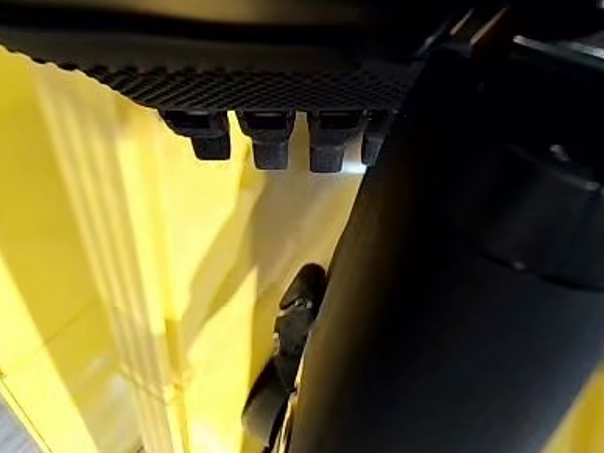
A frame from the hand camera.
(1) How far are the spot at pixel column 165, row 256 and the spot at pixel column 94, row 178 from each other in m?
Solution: 0.057 m.
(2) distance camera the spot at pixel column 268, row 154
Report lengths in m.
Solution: 0.170 m.
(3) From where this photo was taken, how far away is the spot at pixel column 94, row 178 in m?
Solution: 0.228 m.
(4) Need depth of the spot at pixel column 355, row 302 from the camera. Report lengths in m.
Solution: 0.059 m.
